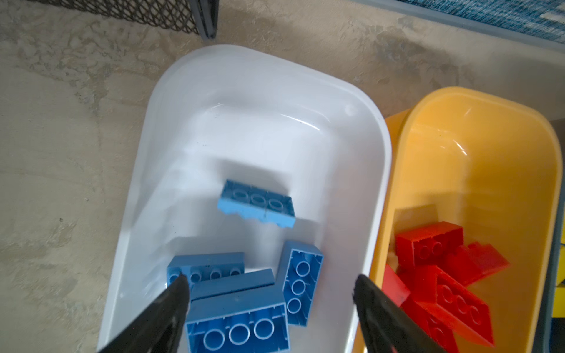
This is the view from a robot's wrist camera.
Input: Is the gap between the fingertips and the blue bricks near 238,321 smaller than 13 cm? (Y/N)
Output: Y
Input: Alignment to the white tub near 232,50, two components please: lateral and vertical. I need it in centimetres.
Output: I'd say 2.2 cm to the left and 9.5 cm up.
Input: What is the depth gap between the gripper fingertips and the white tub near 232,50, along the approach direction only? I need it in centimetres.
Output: 7.8 cm.
